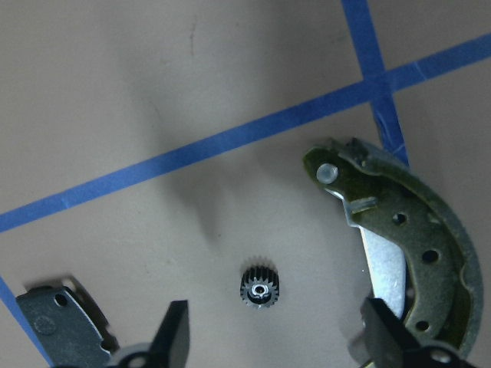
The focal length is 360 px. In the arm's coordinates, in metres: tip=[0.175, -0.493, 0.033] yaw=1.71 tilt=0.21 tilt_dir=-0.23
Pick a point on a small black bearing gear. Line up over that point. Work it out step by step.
Small black bearing gear: pixel (259, 285)
Going straight down, the gripper lands at: (275, 266)
Offset right in the picture ≈ -0.008 m
Offset up in the picture ≈ -0.009 m
Picture right, in the arm's axes = (cos(yaw), sin(yaw)) = (cos(1.71), sin(1.71)) = (-0.139, 0.990)
Picture up, in the arm's axes = (-sin(yaw), cos(yaw)) = (-0.990, -0.139)
Move = offset right × picture right + offset up × picture up = -0.008 × (-0.139, 0.990) + (-0.009) × (-0.990, -0.139) = (0.010, -0.007) m
New position = tip + move = (0.175, -0.493) + (0.010, -0.007) = (0.185, -0.500) m
Length of the move = √(0.010² + (-0.007)²) = 0.012 m
Already lined up (within 0.02 m)? 0.012 < 0.02, so yes
